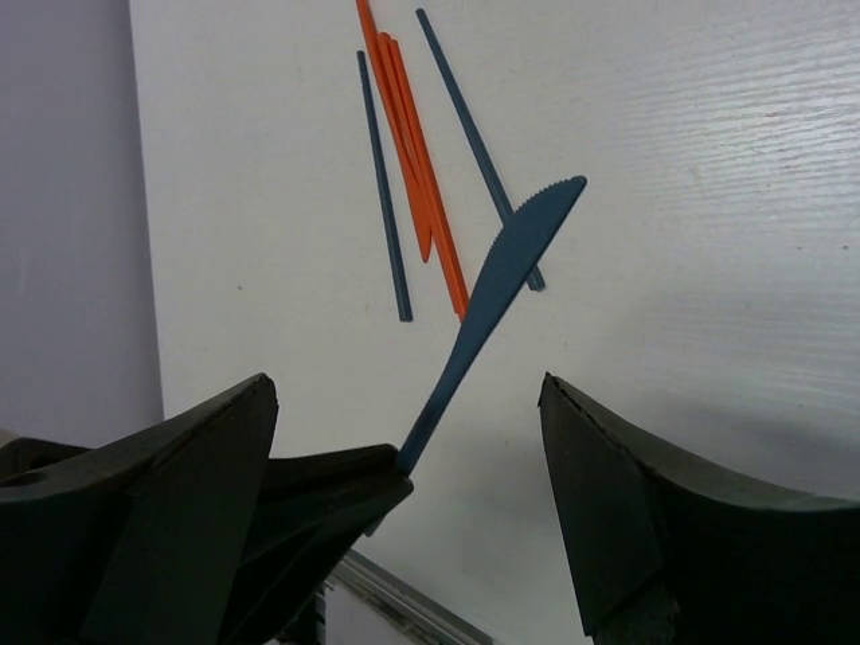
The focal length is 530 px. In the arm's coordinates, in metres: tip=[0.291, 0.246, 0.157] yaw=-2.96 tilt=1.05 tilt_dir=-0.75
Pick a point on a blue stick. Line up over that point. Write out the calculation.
Blue stick: at (401, 292)
Where the gripper would land: (636, 344)
Gap right in the picture: about -0.158 m
Gap up in the picture: about 0.019 m
Picture right, in the arm's axes = (cos(yaw), sin(yaw)) = (cos(-2.96), sin(-2.96)) = (-0.984, -0.181)
Picture up, in the arm's axes = (-sin(yaw), cos(yaw)) = (0.181, -0.984)
Move = gap right * picture right + gap up * picture up = -0.158 * (-0.984, -0.181) + 0.019 * (0.181, -0.984) = (0.159, 0.010) m
Goal = tip + move = (0.291, 0.246) + (0.159, 0.010) = (0.450, 0.256) m
Distance to move = sqrt(0.159^2 + 0.010^2) = 0.159 m
Already lined up (within 0.02 m)? 0.159 >= 0.02, so no
